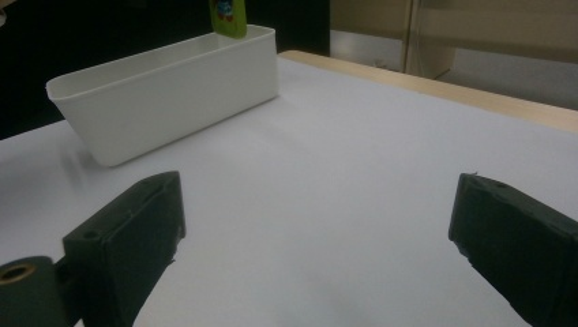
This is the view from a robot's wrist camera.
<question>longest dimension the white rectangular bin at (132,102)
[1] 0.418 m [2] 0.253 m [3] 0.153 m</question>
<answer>2</answer>
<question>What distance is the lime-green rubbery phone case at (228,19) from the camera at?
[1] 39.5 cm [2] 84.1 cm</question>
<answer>1</answer>
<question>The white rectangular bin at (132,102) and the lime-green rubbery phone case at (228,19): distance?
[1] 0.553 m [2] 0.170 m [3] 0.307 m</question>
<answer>2</answer>
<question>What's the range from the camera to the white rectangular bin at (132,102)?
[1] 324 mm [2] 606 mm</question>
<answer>1</answer>
